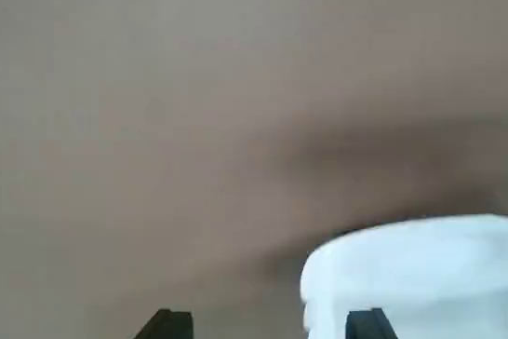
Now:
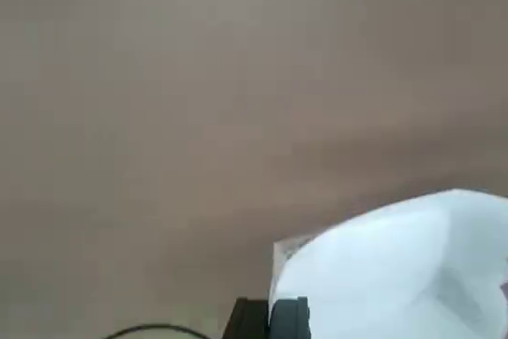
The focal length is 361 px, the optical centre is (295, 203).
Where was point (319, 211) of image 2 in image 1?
[292, 215]
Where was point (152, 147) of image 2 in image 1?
[29, 152]
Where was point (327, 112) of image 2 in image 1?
[278, 55]
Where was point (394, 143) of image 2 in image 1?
[392, 92]
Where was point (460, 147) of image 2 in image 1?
[499, 83]
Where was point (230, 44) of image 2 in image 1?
out of view
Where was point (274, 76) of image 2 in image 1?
[183, 9]
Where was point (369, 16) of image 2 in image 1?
out of view
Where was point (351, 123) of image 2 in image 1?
[318, 68]
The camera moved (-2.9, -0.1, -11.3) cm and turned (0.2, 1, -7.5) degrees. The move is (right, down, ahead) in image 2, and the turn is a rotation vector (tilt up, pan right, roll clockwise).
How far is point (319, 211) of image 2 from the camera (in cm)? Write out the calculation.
In image 1: (292, 215)
Lens distortion: small
With the camera's turn undone = (292, 215) rotated by (-0.2, -1, 7.5) degrees = (284, 215)
Disparity in x = 284 - 319 = -35 px
Pixels from centre = 284 - 295 = -11 px
Depth = (focal length * move right - pixels from centre * move ahead) / disparity = (361 * (-2.9) - (-11) * (-11.3)) / (-35) = (-1046.9 - 124.3) / (-35) = -1171.2 / (-35) = 33.5 cm
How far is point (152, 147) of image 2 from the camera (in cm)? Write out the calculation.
In image 1: (29, 152)
Lens distortion: small
With the camera's turn undone = (29, 152) rotated by (-0.2, -1, 7.5) degrees = (28, 118)
Disparity in x = 28 - 152 = -124 px
Pixels from centre = 28 - 295 = -267 px
Depth = (focal length * move right - pixels from centre * move ahead) / disparity = (361 * (-2.9) - (-267) * (-11.3)) / (-124) = (-1046.9 - 3017.1) / (-124) = -4064 / (-124) = 32.8 cm
